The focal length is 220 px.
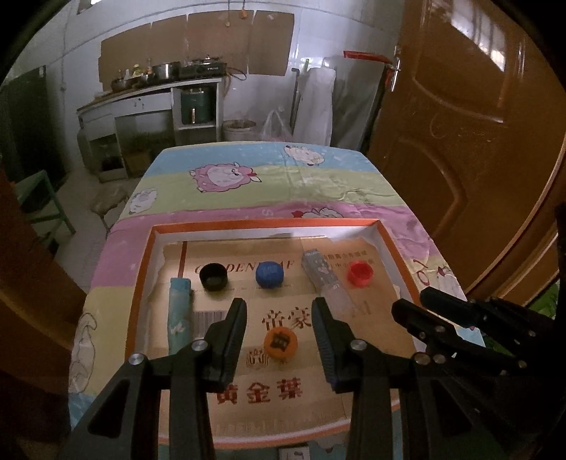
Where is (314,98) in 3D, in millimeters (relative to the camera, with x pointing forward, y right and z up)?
(1158, 193, 811)

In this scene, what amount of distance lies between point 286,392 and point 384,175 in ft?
3.230

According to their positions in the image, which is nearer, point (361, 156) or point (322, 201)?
point (322, 201)

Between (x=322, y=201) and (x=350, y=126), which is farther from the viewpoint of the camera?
(x=350, y=126)

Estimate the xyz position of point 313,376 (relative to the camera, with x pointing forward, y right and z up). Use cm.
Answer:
(16.3, 2.8, -13.2)

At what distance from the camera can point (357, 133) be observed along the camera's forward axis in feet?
4.059

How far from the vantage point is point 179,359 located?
6.4 centimetres

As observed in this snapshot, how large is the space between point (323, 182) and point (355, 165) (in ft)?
0.490

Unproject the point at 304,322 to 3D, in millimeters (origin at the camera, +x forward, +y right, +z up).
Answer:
(200, 21, -90)

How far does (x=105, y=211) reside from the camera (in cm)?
84.3

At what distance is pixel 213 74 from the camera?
3.669 ft

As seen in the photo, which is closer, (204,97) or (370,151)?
(370,151)

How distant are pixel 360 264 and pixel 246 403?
0.195 metres

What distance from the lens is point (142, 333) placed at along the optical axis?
16.0 cm

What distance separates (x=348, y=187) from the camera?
407 mm

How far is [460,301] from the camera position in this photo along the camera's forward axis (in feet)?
0.382

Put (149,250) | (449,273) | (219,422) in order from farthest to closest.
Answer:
(449,273) > (149,250) > (219,422)

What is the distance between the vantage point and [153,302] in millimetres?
192

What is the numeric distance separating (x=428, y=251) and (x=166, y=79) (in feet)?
5.599

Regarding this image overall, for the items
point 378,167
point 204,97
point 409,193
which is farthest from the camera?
point 204,97

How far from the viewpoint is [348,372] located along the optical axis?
0.214 ft

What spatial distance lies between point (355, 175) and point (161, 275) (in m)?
0.416

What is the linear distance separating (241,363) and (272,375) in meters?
0.031
